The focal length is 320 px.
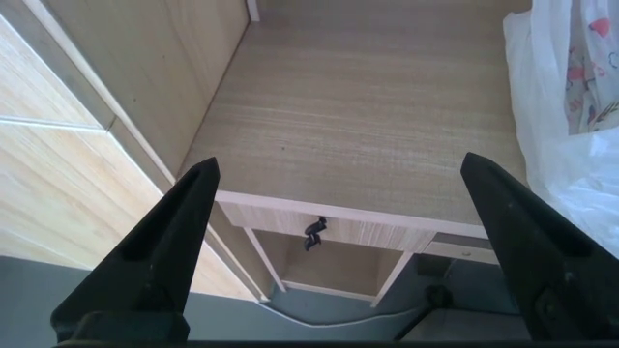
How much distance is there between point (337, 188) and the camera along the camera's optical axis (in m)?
0.340

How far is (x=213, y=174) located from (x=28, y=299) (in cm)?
119.2

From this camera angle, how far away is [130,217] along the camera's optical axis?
420mm

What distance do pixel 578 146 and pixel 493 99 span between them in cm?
18.7

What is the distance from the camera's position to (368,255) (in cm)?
86.0

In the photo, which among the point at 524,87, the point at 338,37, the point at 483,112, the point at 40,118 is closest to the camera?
the point at 40,118

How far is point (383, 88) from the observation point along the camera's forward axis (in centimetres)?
41.2

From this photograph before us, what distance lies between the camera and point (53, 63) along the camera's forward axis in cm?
20.7

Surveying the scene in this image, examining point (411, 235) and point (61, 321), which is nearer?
point (61, 321)

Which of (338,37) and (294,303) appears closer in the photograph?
(338,37)

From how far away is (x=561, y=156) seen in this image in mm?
245

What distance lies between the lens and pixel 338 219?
1.254 ft

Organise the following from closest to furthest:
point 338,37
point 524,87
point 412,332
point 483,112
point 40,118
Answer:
1. point 40,118
2. point 524,87
3. point 483,112
4. point 338,37
5. point 412,332

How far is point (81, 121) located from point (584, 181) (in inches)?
15.55

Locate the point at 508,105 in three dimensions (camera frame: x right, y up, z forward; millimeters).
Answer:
(249, 91, 387)

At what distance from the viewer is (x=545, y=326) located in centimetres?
8.2

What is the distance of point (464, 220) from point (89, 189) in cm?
41.6

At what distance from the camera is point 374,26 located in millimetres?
478

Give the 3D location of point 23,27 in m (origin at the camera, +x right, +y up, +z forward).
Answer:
(-0.170, 0.091, 0.187)

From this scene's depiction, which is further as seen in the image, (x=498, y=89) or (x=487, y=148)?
(x=498, y=89)

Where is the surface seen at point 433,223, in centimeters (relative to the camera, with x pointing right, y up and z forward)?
(13.0, -4.6, 32.4)

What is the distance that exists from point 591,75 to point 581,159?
90mm

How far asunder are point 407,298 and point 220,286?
1.699 feet
